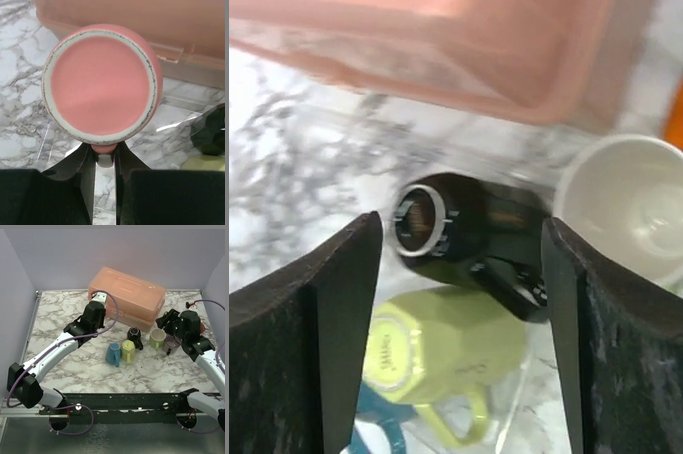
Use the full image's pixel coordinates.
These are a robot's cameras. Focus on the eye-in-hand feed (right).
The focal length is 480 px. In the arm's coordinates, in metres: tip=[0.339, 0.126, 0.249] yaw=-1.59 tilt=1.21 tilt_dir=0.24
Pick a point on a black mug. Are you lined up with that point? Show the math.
Black mug: pixel (468, 230)
Spot straight below the gripper: (652, 261)
Offset right in the image: about -0.086 m
Offset up in the image: about 0.019 m
Image right, in the arm's axes = (cos(yaw), sin(yaw)) = (cos(-1.59), sin(-1.59)) = (-0.019, -1.000)
Image up, in the arm's axes = (-sin(yaw), cos(yaw)) = (1.000, -0.019)
Move = offset right * image right + offset up * image up = -0.086 * (-0.019, -1.000) + 0.019 * (1.000, -0.019) = (0.021, 0.086) m
New position = tip + move = (0.339, 0.126) + (0.021, 0.086) = (0.360, 0.212) m
Length of the move = sqrt(0.021^2 + 0.086^2) = 0.089 m
Lined up (within 0.02 m)? 0.089 >= 0.02, so no
